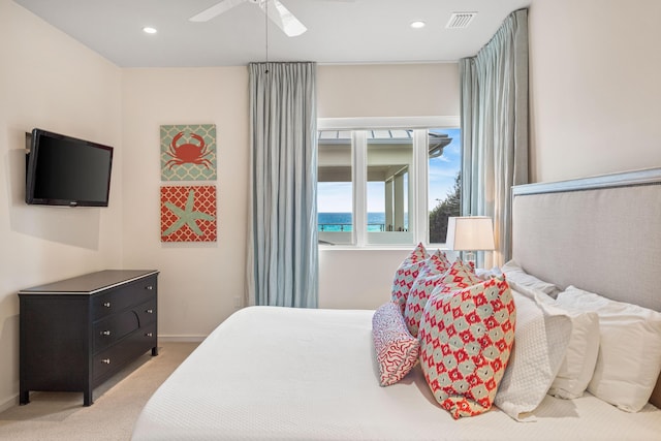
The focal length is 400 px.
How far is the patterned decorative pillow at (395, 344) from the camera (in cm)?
158.6
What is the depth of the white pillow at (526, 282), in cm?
227.0
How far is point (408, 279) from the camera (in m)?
2.217
